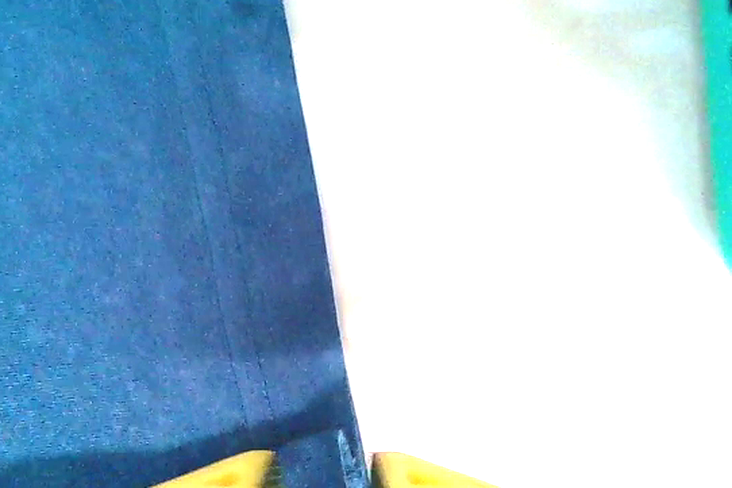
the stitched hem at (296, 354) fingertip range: 3cm.
